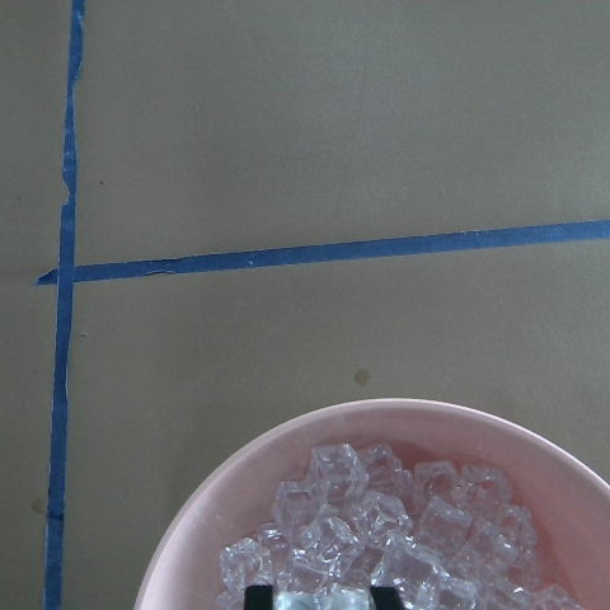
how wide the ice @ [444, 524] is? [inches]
0.8 inches

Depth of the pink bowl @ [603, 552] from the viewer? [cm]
22.5 centimeters

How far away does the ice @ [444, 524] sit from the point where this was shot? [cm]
26.2 centimeters

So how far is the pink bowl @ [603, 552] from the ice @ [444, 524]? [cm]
6.3 centimeters

